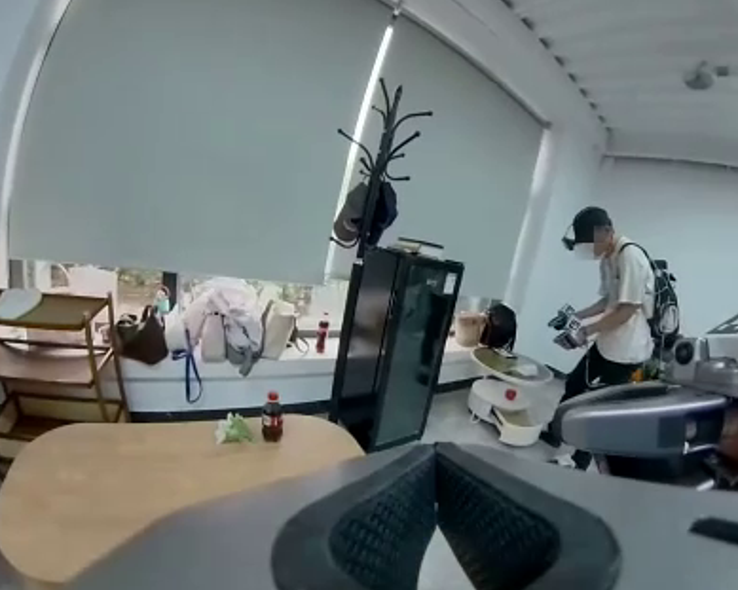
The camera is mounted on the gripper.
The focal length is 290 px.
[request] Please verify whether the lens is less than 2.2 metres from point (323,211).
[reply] Yes.
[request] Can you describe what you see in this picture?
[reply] A bright room with a wooden table holding a cola bottle and a white-green item, a black glass-fronted cabinet, a coat rack, bags along a windowsill, and a person in a cap and white T-shirt on the right, with dark gripper fingers in the foreground.
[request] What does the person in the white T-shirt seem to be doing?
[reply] Holding or operating handheld devices
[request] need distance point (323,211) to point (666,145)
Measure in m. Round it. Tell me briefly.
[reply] It's about 3.4 metres.
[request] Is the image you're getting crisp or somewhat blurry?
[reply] Somewhat soft and blurry, with wide-angle distortion
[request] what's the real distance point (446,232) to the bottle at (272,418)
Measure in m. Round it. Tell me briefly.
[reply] It's about 1.7 metres.
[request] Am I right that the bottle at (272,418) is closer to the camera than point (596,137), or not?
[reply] Yes.
